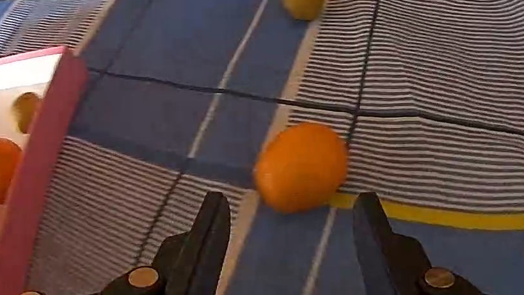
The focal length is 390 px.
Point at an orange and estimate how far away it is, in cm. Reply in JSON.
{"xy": [304, 163], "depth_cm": 15.4}
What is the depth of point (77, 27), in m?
0.284
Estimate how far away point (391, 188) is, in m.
0.165
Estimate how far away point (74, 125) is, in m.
0.224
